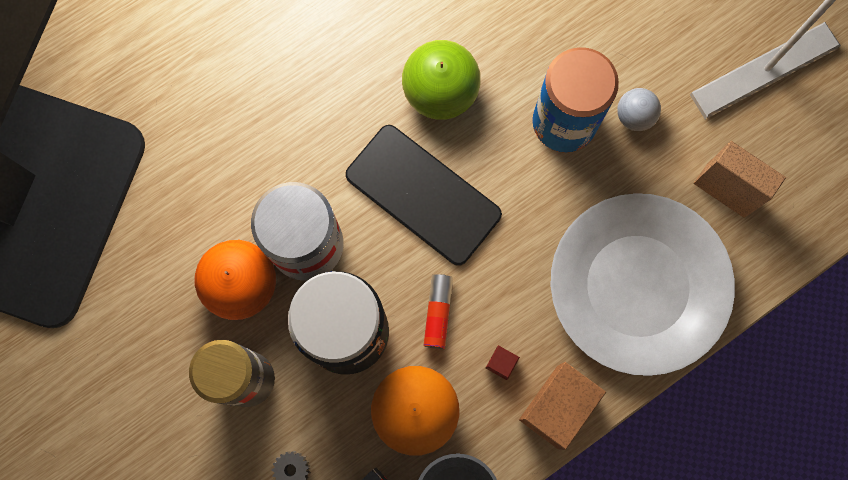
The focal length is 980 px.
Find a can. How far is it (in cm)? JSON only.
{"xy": [574, 99], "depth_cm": 88.0}
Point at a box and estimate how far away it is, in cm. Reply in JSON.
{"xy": [739, 180], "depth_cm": 91.2}
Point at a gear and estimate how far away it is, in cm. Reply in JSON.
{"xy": [292, 460], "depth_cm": 92.0}
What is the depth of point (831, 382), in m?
1.676
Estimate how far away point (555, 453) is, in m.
0.940
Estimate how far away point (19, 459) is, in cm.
94.1
